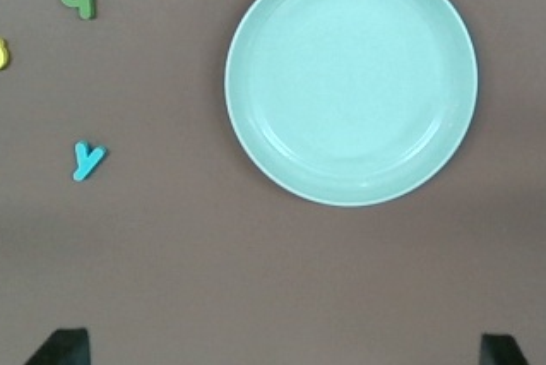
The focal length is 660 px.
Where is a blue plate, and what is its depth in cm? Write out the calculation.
Location: (351, 77)
Edge pixels: (225, 81), (476, 81)
Size in pixels = 476 − 225 = 251 px
Physical size ≈ 19.9 cm
Distance from the camera = focal length × physical size / size in pixels = 660 × 19.9 / 251 = 52.3 cm
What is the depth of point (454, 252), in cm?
58.1
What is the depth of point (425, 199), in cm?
57.0
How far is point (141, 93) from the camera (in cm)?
54.4
